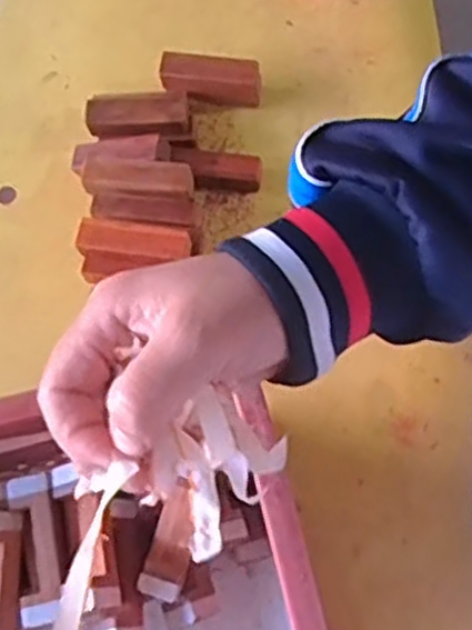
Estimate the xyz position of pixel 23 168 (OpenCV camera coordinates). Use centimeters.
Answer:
(-17.1, -11.9, 66.1)

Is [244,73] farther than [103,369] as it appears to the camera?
Yes

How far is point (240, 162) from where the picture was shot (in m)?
0.633

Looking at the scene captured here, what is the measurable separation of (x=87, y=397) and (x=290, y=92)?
1.445ft

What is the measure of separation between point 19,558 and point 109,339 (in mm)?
236

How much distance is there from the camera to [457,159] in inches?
11.53

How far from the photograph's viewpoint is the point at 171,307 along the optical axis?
0.903 ft

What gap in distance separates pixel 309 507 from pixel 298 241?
1.061ft

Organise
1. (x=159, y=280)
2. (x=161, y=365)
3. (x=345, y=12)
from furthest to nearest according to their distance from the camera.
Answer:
(x=345, y=12)
(x=159, y=280)
(x=161, y=365)

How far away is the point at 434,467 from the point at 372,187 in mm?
332

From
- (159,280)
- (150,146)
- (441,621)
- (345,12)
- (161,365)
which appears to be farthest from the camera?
(345,12)

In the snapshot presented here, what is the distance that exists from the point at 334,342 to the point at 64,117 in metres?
0.447

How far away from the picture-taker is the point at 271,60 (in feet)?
2.204

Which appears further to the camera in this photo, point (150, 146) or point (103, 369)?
point (150, 146)

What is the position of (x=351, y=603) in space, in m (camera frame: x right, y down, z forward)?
(0.076, 0.188, 0.549)

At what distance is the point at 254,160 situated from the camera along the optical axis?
0.634 m

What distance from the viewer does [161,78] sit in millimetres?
636

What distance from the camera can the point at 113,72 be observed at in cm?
67.6

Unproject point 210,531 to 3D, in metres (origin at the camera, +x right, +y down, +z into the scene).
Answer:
(-0.008, 0.070, 0.273)

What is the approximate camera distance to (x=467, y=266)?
0.948 feet

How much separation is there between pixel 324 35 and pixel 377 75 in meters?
0.061

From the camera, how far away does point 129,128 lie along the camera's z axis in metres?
0.623

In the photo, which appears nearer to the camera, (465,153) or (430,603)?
(465,153)
